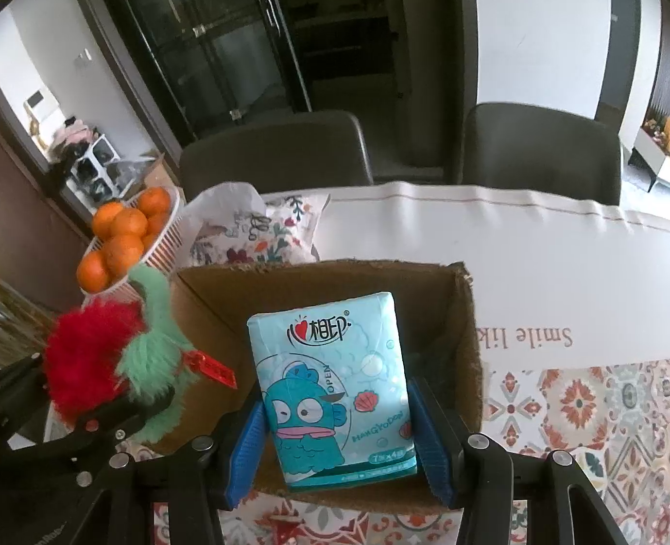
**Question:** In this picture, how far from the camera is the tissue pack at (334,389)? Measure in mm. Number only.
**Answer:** 95

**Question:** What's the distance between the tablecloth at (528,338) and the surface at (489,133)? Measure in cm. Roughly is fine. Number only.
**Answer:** 34

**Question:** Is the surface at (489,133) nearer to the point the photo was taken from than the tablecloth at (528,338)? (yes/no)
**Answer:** No.

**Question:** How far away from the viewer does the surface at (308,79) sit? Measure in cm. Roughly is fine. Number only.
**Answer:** 119

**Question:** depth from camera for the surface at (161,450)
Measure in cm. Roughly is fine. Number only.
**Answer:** 17

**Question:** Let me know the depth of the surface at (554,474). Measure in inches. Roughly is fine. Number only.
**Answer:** 2

